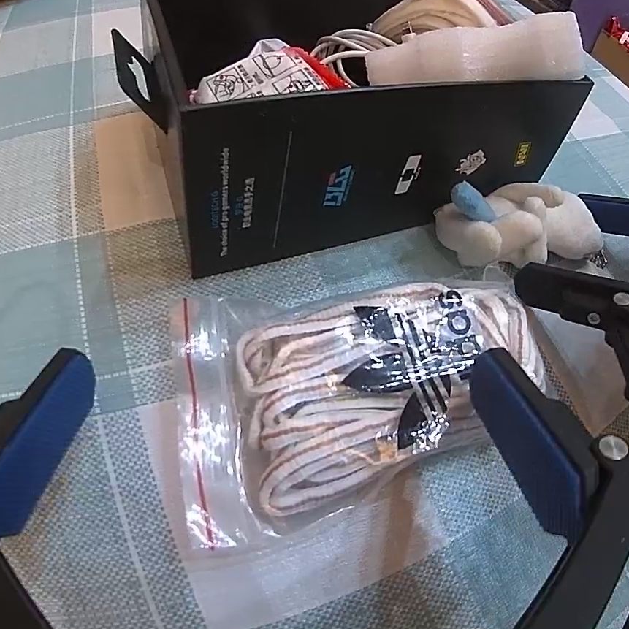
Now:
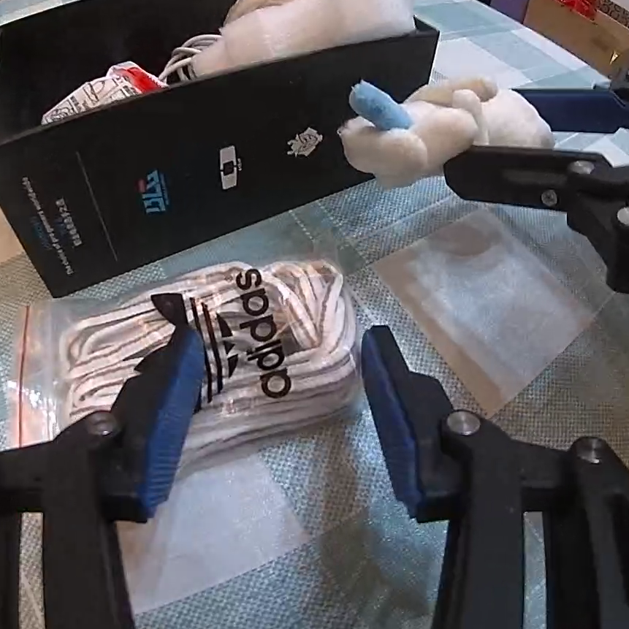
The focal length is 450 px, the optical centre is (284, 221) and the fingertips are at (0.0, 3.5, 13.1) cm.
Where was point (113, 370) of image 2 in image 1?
[315, 386]
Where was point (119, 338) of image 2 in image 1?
[318, 350]
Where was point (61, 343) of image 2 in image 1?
[239, 348]
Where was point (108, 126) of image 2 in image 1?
[321, 113]
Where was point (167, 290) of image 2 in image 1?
[371, 303]
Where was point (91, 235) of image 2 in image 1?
[263, 219]
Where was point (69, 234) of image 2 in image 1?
[243, 215]
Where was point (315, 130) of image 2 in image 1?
[483, 153]
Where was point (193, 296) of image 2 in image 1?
[399, 313]
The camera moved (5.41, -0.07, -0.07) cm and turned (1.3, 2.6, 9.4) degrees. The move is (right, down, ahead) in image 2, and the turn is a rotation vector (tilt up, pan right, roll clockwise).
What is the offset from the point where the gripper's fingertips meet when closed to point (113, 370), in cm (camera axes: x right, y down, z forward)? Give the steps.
Same point in image 1: (315, 386)
Lens distortion: too large to triangulate
Estimated depth ≈ 12.3 cm
Right of the camera ≈ -5.1 cm
Down from the camera ≈ 4.5 cm
From the fingertips = (right, down, depth) − fingertips = (-5.1, 4.5, 12.3) − (0.0, 3.5, 13.1) = (-5.1, 1.0, -0.8) cm
Between the fingers? no
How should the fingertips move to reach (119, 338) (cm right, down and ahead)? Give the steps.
Same point in image 1: (318, 350)
Lens distortion: large, but it has little effect on this depth
With the camera's turn undone = (318, 350) rotated by (-1.3, -2.6, -9.4) degrees = (319, 355)
Shift in x = 319 − 119 = 200 px
Pixels from centre = 319 − 284 = 35 px
Depth = (focal length × move right − pixels from centre × move ahead) / shift = (450 × 5.41 − 35 × (-0.07)) / 200 = (2434.5 − (-2.45)) / 200 = 2436.95 / 200 = 12.2 cm
Right of the camera ≈ -4.8 cm
Down from the camera ≈ 3.4 cm
From the fingertips = (right, down, depth) − fingertips = (-4.8, 3.4, 12.2) − (0.0, 3.5, 13.1) = (-4.8, -0.1, -0.9) cm
Between the fingers? maybe
